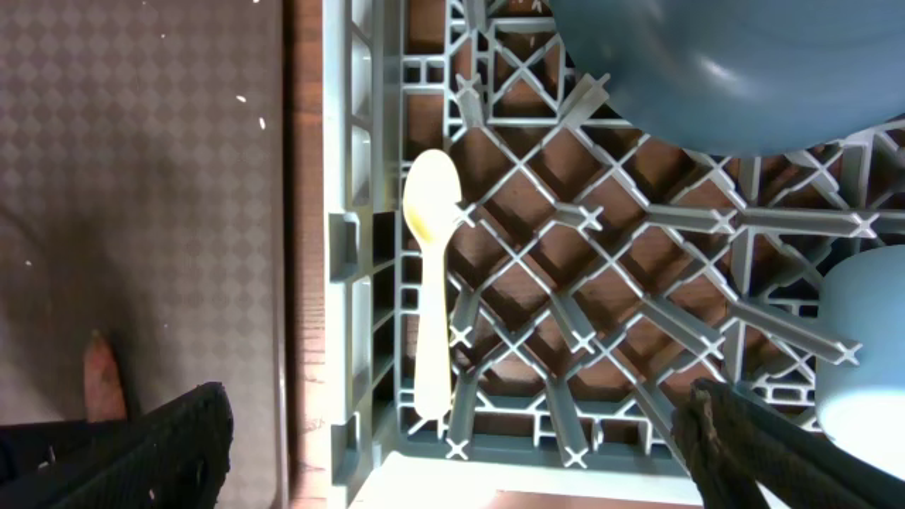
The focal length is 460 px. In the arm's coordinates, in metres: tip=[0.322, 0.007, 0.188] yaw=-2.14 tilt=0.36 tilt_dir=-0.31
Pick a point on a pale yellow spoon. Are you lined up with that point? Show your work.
Pale yellow spoon: at (430, 283)
Where the gripper would land: (477, 289)
Error right in the picture ≈ -0.027 m
Error up in the picture ≈ 0.003 m
Picture right, in the arm's axes = (cos(yaw), sin(yaw)) = (cos(-2.14), sin(-2.14)) = (-0.539, -0.842)
Picture up, in the arm's axes = (-sin(yaw), cos(yaw)) = (0.842, -0.539)
Move = error right × picture right + error up × picture up = -0.027 × (-0.539, -0.842) + 0.003 × (0.842, -0.539) = (0.017, 0.021) m
Goal = tip + move = (0.322, 0.007) + (0.017, 0.021) = (0.339, 0.028) m
Distance to move = √(0.017² + 0.021²) = 0.027 m
Lined up (within 0.02 m)? 0.027 ≥ 0.02, so no
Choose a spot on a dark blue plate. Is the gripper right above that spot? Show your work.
Dark blue plate: at (707, 71)
Where the gripper would land: (477, 289)
Error right in the picture ≈ 0.090 m
Error up in the picture ≈ 0.098 m
Picture right, in the arm's axes = (cos(yaw), sin(yaw)) = (cos(-2.14), sin(-2.14)) = (-0.539, -0.842)
Picture up, in the arm's axes = (-sin(yaw), cos(yaw)) = (0.842, -0.539)
Move = error right × picture right + error up × picture up = 0.090 × (-0.539, -0.842) + 0.098 × (0.842, -0.539) = (0.034, -0.129) m
Goal = tip + move = (0.322, 0.007) + (0.034, -0.129) = (0.356, -0.122) m
Distance to move = √(0.034² + (-0.129)²) = 0.133 m
Lined up (within 0.02 m)? 0.133 ≥ 0.02, so no
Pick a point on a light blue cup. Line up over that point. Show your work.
Light blue cup: at (870, 340)
Where the gripper would land: (477, 289)
Error right in the picture ≈ 0.165 m
Error up in the picture ≈ -0.009 m
Picture right, in the arm's axes = (cos(yaw), sin(yaw)) = (cos(-2.14), sin(-2.14)) = (-0.539, -0.842)
Picture up, in the arm's axes = (-sin(yaw), cos(yaw)) = (0.842, -0.539)
Move = error right × picture right + error up × picture up = 0.165 × (-0.539, -0.842) + (-0.009) × (0.842, -0.539) = (-0.097, -0.134) m
Goal = tip + move = (0.322, 0.007) + (-0.097, -0.134) = (0.225, -0.127) m
Distance to move = √((-0.097)² + (-0.134)²) = 0.165 m
Lined up before the move (within 0.02 m)? 0.165 ≥ 0.02, so no
